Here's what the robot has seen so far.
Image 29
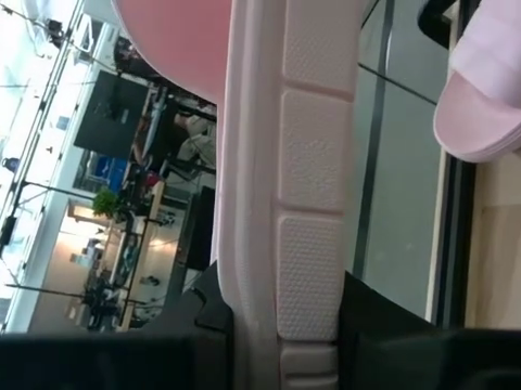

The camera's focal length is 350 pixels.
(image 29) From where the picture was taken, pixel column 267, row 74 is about 6.8 centimetres away.
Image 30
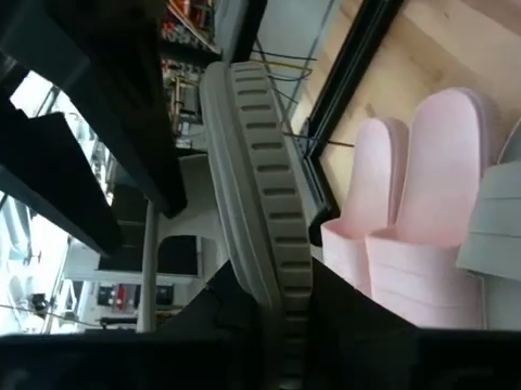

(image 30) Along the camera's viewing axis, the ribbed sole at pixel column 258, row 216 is 7.5 centimetres out.
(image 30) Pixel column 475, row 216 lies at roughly 25.0 centimetres from the camera.
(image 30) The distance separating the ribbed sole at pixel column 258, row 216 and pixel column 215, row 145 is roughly 2.1 centimetres.
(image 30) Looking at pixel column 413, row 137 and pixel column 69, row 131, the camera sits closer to pixel column 69, row 131.
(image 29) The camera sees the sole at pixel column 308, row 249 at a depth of 6.8 centimetres.
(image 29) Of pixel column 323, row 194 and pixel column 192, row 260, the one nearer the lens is pixel column 323, row 194.
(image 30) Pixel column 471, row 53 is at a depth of 39.0 centimetres.
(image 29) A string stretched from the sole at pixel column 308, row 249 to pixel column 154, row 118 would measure 297.7 centimetres.
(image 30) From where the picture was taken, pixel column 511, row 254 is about 21.8 centimetres away.
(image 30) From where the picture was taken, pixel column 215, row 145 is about 8.3 centimetres away.
